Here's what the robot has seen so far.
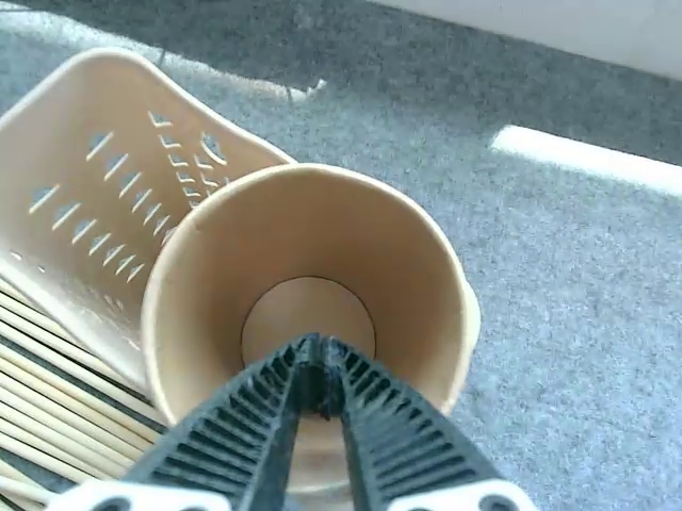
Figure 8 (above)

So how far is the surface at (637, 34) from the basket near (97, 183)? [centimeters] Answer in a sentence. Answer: My estimate is 41.7 centimetres.
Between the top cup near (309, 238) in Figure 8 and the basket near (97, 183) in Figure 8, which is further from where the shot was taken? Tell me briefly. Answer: Probably the basket.
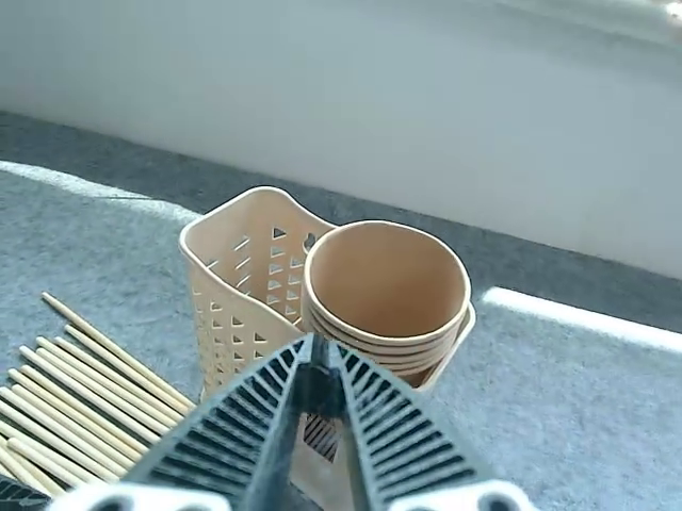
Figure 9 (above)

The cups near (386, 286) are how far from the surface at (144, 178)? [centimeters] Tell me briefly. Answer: About 37.6 centimetres apart.
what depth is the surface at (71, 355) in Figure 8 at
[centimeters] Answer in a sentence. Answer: Its depth is about 25.8 centimetres.
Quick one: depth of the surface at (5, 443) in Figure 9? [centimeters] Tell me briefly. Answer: 29.8 centimetres or so.
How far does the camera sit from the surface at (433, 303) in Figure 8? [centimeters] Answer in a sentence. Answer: The camera is 12.5 centimetres from the surface at (433, 303) in Figure 8.
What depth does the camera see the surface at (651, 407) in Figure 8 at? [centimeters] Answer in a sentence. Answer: It's about 30.0 centimetres away.
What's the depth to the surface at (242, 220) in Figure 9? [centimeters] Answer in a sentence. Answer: It's about 28.0 centimetres away.
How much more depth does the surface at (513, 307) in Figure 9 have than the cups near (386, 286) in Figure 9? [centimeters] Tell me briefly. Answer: 21.8 centimetres farther.
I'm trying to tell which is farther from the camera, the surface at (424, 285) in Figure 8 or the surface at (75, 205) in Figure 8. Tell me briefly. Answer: Probably the surface at (75, 205) in Figure 8.
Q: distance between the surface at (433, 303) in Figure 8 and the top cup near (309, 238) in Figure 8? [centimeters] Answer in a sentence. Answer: I get 4.6 centimetres.
